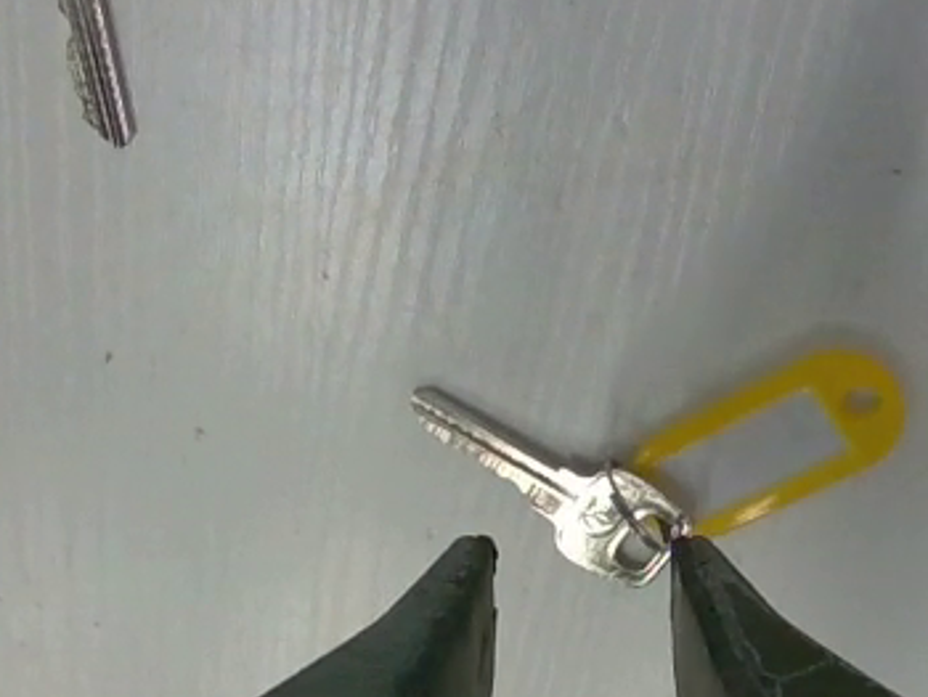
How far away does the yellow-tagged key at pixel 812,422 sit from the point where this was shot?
0.167 meters
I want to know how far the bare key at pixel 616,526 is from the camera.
0.182 meters
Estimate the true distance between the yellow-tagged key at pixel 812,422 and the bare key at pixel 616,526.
0.039 meters
